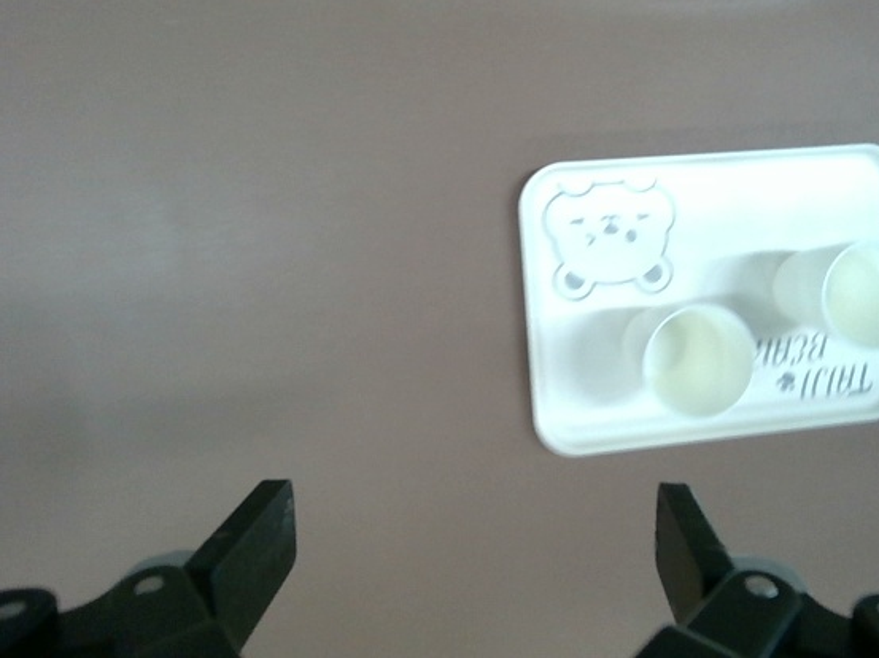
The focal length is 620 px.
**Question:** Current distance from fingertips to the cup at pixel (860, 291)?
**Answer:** approximately 15.8 inches

